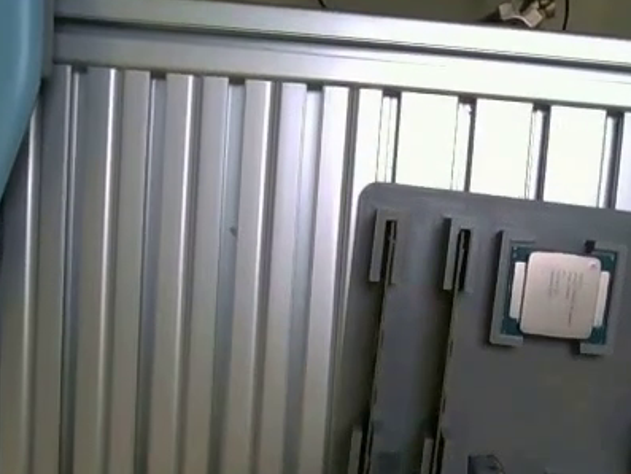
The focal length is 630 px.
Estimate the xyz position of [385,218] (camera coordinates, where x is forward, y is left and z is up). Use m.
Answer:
(0.301, -0.034, 0.008)

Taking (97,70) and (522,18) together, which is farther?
(522,18)

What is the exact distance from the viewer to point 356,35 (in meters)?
0.33

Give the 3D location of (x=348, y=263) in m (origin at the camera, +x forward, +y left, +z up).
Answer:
(0.331, -0.018, -0.014)

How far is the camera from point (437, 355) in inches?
12.57

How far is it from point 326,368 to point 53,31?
0.21 meters

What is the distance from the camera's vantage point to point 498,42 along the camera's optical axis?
0.33 metres

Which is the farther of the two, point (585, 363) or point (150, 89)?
point (150, 89)

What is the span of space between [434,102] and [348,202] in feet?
0.23

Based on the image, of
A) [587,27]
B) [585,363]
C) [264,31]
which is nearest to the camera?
[585,363]

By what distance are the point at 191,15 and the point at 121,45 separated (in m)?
0.04

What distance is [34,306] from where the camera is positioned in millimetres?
344

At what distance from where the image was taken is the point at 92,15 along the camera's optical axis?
0.34m

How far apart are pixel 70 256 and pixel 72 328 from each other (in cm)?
3.8

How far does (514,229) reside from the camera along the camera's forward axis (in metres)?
0.31

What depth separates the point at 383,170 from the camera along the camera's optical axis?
13.10 inches

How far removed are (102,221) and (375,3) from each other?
3.084ft

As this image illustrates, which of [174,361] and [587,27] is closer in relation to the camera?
[174,361]

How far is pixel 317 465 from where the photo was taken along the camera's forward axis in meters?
0.33

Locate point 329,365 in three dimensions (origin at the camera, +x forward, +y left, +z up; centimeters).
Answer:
(33.1, -0.8, -6.8)

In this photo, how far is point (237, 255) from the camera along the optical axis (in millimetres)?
336

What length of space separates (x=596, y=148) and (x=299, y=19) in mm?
169

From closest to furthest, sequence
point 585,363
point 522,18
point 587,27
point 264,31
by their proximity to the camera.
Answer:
point 585,363
point 264,31
point 522,18
point 587,27
